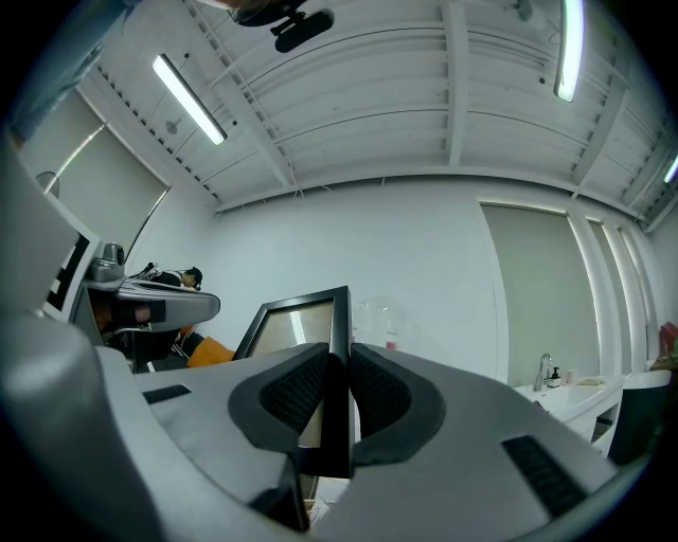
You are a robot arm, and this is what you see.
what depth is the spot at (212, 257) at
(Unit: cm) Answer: 209.9cm
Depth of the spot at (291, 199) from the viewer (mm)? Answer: 2013mm
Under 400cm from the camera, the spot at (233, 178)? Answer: yes
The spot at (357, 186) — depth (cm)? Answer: 172.1cm
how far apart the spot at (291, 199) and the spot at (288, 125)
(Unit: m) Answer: 0.917m
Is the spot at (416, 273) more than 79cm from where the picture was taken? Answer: yes
